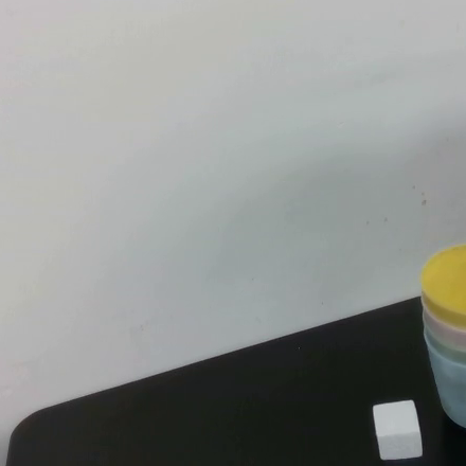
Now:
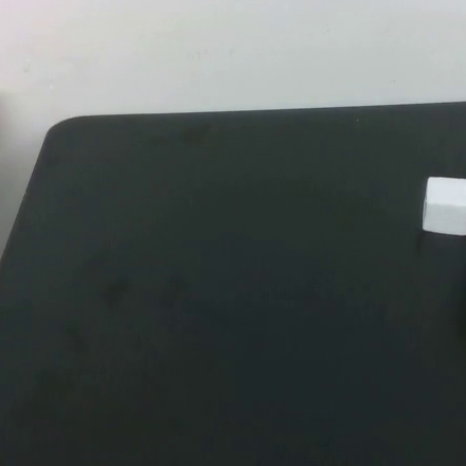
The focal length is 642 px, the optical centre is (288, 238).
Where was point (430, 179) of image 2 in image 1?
[375, 408]
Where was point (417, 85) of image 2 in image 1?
[345, 301]
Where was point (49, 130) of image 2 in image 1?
[12, 434]
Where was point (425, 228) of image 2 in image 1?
[383, 457]
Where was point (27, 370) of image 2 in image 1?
out of view
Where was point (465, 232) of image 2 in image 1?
[420, 453]
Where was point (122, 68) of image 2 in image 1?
[72, 358]
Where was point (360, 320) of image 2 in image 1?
out of view
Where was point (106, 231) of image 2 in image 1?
out of view
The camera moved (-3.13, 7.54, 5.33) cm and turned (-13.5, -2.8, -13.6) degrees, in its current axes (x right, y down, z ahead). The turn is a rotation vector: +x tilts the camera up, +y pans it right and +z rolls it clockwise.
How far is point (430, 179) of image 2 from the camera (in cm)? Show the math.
Same point in image 1: (375, 408)
Lens distortion: small
Corrected for the turn = (375, 408) rotated by (13.5, 2.8, 13.6) degrees = (380, 274)
Shift in y = 274 - 179 = 95 px
Pixels from centre = 274 - 238 = 36 px
Depth = (focal length · move down - pixels from centre · move ahead) / shift = (642 · 7.54 - 36 · 5.33) / 95 = (4840.68 - 191.88) / 95 = 4648.8 / 95 = 48.9 cm
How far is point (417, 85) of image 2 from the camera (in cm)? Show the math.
Same point in image 1: (345, 301)
Lens distortion: small
Corrected for the turn = (345, 301) rotated by (13.5, 2.8, 13.6) degrees = (378, 166)
Shift in y = 166 - 85 = 81 px
Pixels from centre = 166 - 238 = -72 px
Depth = (focal length · move down - pixels from centre · move ahead) / shift = (642 · 7.54 - (-72) · 5.33) / 81 = (4840.68 - (-383.76)) / 81 = 5224.44 / 81 = 64.5 cm
